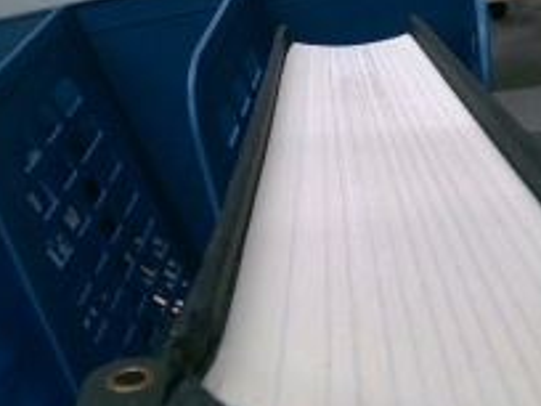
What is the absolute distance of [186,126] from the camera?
28.0 cm

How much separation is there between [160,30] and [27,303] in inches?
5.29

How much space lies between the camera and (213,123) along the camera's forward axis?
7.12 inches

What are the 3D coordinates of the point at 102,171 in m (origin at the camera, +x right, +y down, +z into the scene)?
(-0.074, -0.014, 0.266)

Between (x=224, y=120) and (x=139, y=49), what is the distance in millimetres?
89

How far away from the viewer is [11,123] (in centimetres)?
21.7

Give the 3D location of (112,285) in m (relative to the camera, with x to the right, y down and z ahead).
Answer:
(-0.071, 0.038, 0.264)

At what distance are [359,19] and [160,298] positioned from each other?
0.170 metres

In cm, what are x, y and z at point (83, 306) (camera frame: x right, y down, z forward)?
(-7.7, 4.3, 24.3)

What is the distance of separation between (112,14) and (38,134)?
60mm

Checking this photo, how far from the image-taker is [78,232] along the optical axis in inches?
9.65

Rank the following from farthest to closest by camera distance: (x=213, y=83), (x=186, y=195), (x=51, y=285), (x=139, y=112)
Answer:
(x=186, y=195) > (x=139, y=112) > (x=51, y=285) > (x=213, y=83)

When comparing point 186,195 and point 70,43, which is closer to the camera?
point 70,43

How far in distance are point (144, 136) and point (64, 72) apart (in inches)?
1.99

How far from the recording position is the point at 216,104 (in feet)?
0.608

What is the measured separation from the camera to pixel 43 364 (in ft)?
0.883

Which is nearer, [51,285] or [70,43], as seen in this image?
[51,285]

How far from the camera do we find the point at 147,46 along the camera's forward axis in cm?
25.6

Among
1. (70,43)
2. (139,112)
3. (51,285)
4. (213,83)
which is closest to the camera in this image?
(213,83)

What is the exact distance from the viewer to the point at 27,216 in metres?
0.219

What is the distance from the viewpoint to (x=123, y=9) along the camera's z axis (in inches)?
9.77

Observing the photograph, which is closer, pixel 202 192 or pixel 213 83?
pixel 213 83

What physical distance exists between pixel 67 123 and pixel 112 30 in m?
0.044
